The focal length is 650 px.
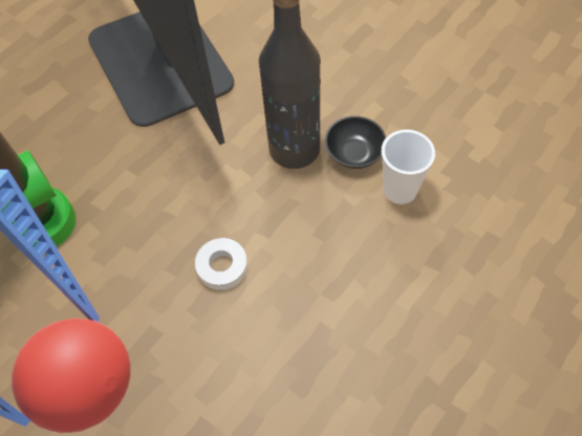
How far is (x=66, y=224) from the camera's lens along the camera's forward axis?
0.89m

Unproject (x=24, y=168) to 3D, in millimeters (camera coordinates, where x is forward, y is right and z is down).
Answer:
(793, -312, -59)

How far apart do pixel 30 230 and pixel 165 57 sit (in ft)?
2.19

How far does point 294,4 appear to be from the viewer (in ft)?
2.32

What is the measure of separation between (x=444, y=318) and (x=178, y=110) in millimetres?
493

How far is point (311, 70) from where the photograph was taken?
2.575 ft

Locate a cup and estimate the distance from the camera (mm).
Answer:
(406, 158), 899 mm

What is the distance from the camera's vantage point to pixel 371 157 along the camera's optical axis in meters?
0.94

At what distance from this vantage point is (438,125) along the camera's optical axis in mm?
976

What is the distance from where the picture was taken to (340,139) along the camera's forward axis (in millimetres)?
961

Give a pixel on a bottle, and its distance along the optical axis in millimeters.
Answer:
(291,82), 782 millimeters

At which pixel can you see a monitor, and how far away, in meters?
(168, 16), 0.776 meters

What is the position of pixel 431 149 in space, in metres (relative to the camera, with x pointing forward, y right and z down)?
(0.843, 0.183, -0.090)

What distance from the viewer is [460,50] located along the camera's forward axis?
104.5 centimetres

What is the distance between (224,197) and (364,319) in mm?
262

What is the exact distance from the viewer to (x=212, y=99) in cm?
78.2

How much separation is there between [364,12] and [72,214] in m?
0.57
